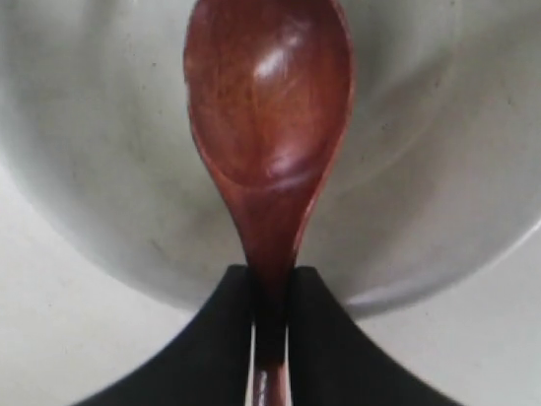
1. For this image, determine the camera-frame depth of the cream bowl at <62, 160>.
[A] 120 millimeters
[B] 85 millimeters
A
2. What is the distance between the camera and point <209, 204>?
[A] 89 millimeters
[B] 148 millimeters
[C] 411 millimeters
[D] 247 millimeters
B
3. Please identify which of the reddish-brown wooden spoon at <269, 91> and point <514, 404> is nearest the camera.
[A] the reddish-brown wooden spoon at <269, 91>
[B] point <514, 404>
A
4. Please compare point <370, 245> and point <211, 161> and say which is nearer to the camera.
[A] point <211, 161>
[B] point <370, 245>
A
